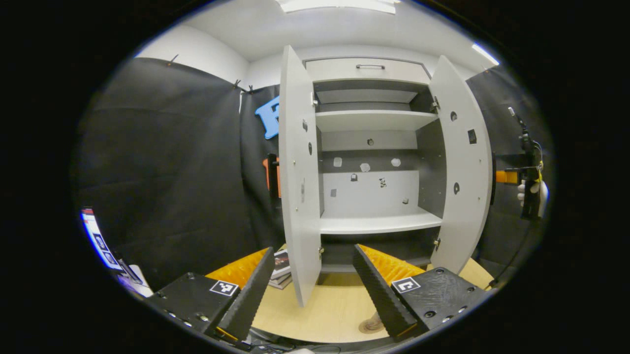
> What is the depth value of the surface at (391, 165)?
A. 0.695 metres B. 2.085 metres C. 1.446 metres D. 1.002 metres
A.
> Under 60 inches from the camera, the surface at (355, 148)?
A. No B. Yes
B.
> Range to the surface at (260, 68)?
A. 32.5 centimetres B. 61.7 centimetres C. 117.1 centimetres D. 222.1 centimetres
C.
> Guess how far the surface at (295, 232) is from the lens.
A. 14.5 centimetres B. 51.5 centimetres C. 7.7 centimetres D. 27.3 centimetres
D.
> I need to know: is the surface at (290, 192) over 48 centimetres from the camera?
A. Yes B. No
B.
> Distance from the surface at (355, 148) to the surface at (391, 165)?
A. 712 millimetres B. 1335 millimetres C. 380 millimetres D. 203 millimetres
D.
